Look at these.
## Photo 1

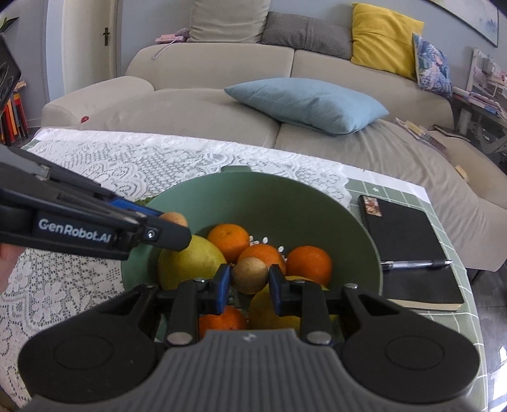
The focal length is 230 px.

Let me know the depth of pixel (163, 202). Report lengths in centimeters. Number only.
20.6
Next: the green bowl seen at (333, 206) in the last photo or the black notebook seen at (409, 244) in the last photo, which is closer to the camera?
green bowl
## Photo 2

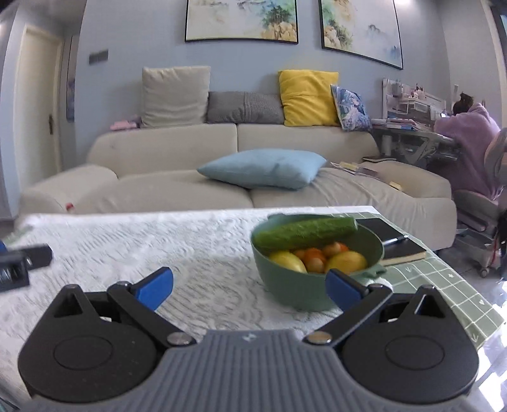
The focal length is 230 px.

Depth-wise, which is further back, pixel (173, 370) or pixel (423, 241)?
pixel (423, 241)
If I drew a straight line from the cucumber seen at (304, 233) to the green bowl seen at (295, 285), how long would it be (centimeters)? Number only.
8.8
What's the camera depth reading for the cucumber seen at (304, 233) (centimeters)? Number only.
33.0
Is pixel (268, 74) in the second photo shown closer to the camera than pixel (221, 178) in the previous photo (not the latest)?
No.
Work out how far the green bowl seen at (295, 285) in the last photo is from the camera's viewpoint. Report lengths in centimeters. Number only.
26.6
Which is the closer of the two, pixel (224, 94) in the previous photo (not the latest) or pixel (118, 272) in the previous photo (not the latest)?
pixel (118, 272) in the previous photo (not the latest)
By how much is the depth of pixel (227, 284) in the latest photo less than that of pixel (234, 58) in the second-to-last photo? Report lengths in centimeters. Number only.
68.2
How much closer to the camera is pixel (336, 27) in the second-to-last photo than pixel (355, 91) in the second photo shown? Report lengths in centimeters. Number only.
59.1
